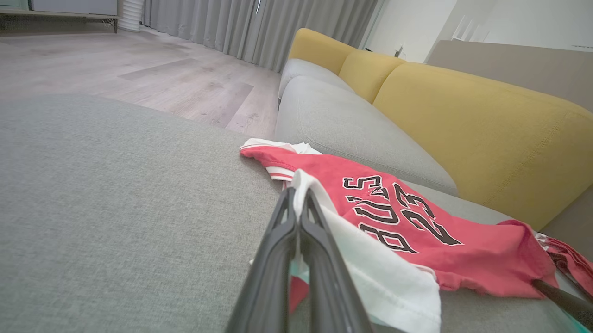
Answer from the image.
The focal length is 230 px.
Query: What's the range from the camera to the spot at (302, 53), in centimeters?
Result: 249.9
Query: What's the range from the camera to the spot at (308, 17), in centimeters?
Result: 299.6
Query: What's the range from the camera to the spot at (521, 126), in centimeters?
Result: 61.4
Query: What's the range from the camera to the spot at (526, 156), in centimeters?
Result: 59.4
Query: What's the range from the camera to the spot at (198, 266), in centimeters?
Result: 15.9
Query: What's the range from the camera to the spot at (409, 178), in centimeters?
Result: 63.0
